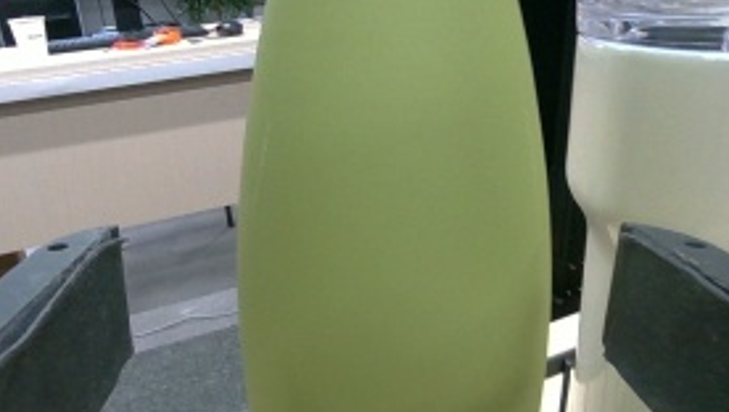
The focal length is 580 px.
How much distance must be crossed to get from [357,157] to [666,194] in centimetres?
9.1

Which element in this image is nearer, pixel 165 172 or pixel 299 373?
pixel 299 373

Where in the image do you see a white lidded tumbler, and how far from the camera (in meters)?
(714, 157), 0.140 meters

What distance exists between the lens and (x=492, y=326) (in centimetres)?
11.0

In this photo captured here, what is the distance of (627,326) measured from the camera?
0.094m

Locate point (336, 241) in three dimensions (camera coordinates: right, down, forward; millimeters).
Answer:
(-5, 6, 103)

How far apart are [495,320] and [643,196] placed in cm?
6.8

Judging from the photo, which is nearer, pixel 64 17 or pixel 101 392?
pixel 101 392

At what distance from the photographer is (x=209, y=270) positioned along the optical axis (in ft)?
6.128

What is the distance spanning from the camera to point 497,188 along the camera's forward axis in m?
0.108

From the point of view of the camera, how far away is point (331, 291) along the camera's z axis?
10.6 cm

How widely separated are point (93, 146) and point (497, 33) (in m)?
1.348

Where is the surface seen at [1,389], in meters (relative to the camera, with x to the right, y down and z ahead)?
(-0.040, 0.020, 0.061)

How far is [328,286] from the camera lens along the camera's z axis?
0.105 m

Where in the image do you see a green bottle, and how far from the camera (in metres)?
(397,220), 0.102 metres

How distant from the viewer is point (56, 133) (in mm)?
1234

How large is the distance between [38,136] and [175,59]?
348 mm

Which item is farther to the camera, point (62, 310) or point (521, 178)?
point (521, 178)

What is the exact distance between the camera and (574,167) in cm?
17.8
